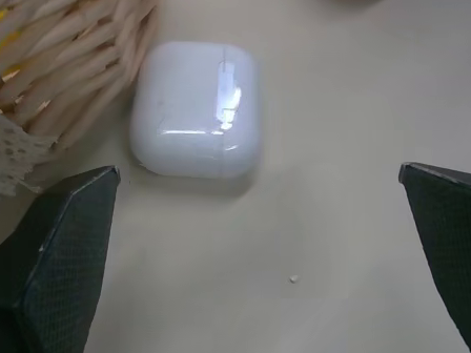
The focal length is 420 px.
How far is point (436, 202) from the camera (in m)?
0.085
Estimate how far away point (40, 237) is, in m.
0.065
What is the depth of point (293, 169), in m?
0.158
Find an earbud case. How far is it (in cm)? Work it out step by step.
Pixel: (196, 110)
Opposite edges: (132, 110), (260, 110)
Span in pixels = 260 - 132 = 128 px
Real span ≈ 4.6 cm
Distance = focal length × real span / span in pixels = 420 × 4.6 / 128 = 15.1 cm
